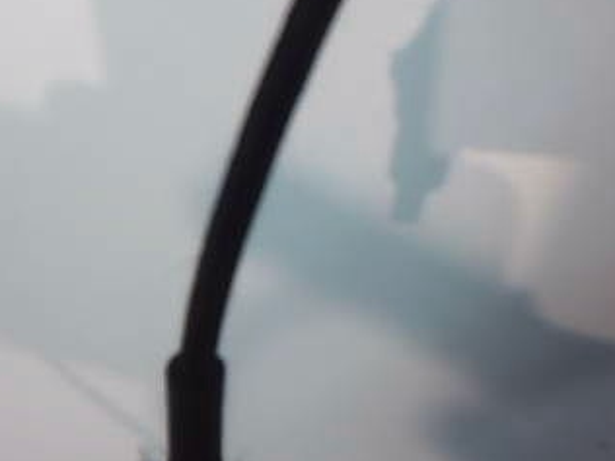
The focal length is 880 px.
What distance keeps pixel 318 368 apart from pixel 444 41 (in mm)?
79

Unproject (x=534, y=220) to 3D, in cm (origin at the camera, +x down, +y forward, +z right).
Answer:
(-0.2, 13.5, 3.4)

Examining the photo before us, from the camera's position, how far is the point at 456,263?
147mm

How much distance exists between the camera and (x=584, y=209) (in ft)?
0.428

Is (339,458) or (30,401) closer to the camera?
(339,458)

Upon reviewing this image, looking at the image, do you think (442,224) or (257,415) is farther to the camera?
(257,415)

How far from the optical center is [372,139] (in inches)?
5.41

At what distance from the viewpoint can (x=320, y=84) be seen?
5.29 inches

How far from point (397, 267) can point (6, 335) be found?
11.2 cm

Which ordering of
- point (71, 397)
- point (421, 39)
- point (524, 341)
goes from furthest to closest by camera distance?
point (71, 397) > point (524, 341) > point (421, 39)

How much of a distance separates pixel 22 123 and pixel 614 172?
0.351 ft

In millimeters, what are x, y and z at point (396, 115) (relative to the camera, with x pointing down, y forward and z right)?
(-17, 133, 13)

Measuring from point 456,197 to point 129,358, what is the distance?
9.7cm

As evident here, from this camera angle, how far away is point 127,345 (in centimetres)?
20.0

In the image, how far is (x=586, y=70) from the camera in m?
0.116

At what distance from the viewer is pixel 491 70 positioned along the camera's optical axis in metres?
0.122

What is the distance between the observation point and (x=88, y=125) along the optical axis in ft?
0.526

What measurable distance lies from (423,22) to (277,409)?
0.324ft

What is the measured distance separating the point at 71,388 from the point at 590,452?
0.122 m

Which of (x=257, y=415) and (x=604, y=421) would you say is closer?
(x=604, y=421)

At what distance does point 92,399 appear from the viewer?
22.0 cm

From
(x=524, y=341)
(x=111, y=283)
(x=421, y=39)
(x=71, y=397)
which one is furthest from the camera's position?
(x=71, y=397)

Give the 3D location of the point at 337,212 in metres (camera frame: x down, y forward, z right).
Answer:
(-0.003, 0.150, 0.005)
